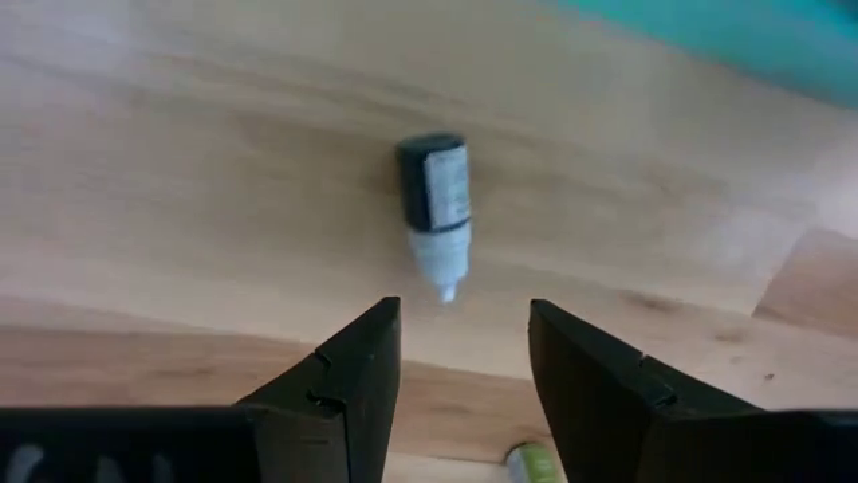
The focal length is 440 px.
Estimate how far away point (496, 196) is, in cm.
13.1
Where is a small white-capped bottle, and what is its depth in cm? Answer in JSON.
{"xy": [431, 153], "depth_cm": 10.6}
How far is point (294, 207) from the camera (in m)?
0.125
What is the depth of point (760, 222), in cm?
14.6
